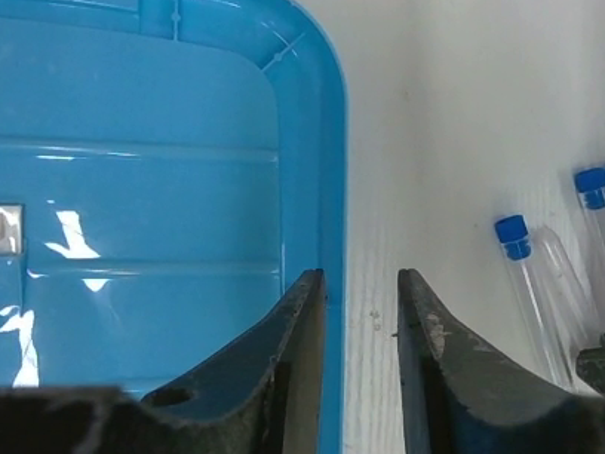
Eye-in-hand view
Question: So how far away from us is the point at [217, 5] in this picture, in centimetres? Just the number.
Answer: 22

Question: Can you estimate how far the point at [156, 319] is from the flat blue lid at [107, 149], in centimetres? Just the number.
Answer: 6

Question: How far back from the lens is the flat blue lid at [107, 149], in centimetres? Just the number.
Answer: 21

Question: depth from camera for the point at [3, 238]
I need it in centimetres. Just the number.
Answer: 20

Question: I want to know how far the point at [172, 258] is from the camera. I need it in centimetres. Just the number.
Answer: 21

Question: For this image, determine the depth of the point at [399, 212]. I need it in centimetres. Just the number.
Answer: 23

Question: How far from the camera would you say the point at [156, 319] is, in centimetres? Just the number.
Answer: 21

